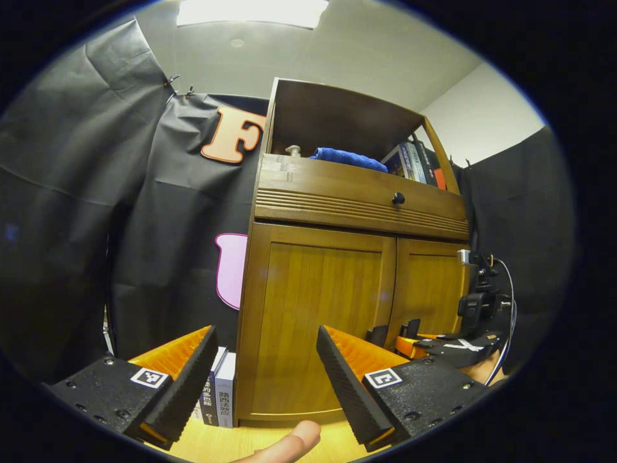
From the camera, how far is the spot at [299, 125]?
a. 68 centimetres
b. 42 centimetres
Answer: a
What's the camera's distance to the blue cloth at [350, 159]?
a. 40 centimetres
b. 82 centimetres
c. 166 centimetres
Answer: a
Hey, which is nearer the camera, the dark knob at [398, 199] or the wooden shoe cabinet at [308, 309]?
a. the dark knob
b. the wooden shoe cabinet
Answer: b
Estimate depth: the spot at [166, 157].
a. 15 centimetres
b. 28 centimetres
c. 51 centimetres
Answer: c
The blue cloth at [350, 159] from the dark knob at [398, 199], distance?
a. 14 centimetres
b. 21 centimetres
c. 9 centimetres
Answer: a
